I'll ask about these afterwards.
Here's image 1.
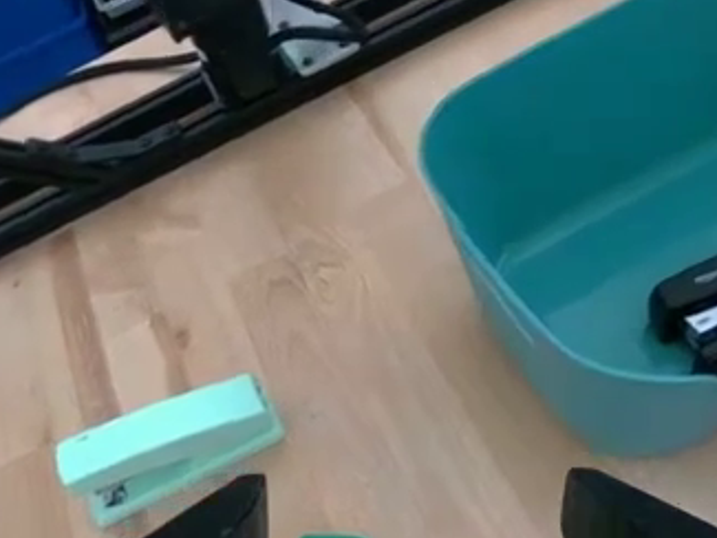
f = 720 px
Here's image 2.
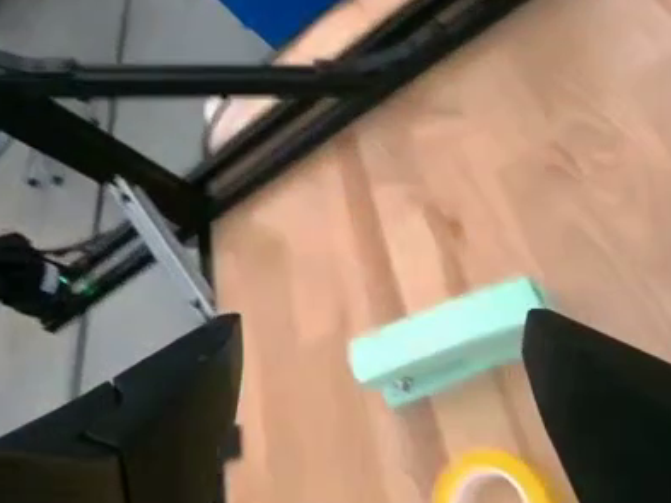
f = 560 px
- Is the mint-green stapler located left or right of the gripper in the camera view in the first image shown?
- left
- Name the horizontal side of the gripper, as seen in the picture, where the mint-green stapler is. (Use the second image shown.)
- right
